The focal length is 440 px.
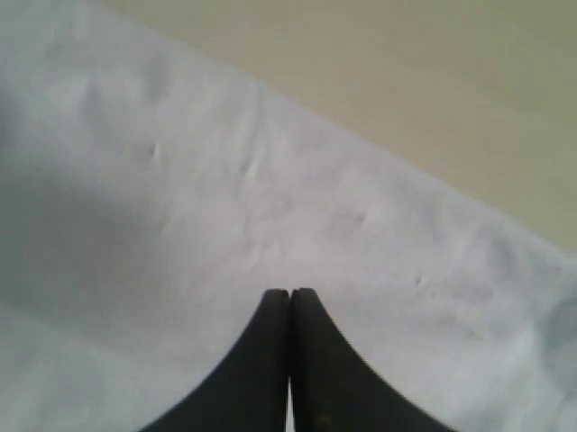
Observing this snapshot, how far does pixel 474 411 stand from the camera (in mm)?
162

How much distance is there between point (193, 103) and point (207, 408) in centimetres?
13.6

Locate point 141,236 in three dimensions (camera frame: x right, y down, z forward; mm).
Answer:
(-53, 14, 162)

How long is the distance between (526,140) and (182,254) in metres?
0.15

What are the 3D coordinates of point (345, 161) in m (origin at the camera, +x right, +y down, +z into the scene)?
(0.024, -0.015, 0.182)

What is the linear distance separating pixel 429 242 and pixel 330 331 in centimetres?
9.7

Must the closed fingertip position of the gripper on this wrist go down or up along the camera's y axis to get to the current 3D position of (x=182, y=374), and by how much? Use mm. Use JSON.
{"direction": "down", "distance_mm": 27}

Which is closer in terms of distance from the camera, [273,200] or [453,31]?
[273,200]

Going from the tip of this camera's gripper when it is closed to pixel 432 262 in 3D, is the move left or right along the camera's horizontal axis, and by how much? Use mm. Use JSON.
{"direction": "right", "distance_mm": 55}

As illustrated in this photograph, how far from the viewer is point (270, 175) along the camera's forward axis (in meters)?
0.18

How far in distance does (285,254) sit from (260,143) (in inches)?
1.81

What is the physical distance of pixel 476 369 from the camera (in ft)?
0.55

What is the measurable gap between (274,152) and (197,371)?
86mm

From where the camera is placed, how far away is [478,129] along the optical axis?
0.19m

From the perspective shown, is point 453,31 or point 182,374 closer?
point 182,374

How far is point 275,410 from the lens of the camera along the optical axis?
0.215 feet

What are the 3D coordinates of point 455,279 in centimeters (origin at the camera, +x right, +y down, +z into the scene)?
(6.6, 3.1, 17.4)

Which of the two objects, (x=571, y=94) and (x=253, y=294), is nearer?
(x=253, y=294)

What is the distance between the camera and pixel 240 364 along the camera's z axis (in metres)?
0.08

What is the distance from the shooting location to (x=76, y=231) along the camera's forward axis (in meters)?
0.16

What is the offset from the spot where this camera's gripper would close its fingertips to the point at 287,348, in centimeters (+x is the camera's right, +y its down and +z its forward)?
(-0.2, -0.3, -2.8)

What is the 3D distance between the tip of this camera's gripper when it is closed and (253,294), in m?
0.04

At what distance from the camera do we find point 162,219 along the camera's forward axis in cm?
16.5

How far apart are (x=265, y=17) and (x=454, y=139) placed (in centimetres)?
9.7

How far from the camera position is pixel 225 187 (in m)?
0.17
